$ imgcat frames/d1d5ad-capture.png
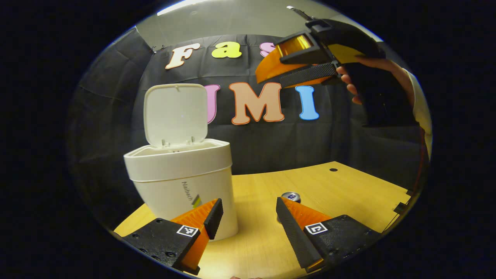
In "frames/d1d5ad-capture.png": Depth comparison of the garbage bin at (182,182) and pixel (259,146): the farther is pixel (259,146).
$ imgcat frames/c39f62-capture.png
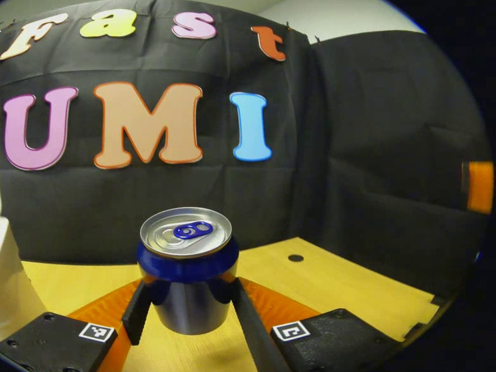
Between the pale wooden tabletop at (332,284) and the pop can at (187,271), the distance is 588 mm.
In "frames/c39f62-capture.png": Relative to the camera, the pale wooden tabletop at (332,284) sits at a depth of 505 mm.
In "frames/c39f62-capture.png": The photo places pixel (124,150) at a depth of 456 mm.
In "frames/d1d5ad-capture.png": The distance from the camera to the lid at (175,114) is 280 mm.
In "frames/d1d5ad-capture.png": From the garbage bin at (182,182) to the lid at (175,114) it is 222 mm.
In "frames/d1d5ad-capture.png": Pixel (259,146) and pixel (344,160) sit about 709 mm from each other.
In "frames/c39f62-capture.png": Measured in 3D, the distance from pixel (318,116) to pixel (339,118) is 94 mm.
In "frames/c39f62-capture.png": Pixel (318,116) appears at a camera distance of 764 mm.
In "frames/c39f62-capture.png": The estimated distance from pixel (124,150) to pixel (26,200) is 378 mm.
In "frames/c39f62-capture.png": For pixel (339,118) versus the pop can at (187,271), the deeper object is pixel (339,118).
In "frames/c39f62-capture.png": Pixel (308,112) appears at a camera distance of 759 mm.
